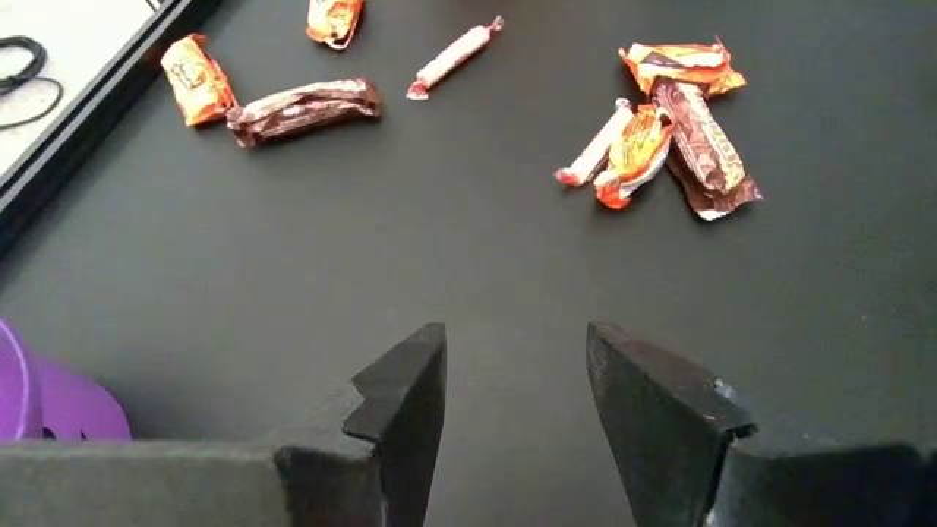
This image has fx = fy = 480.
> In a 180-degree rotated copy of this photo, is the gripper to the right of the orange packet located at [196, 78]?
No
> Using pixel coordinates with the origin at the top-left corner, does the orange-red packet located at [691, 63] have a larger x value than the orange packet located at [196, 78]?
Yes
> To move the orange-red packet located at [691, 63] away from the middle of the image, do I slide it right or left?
Right
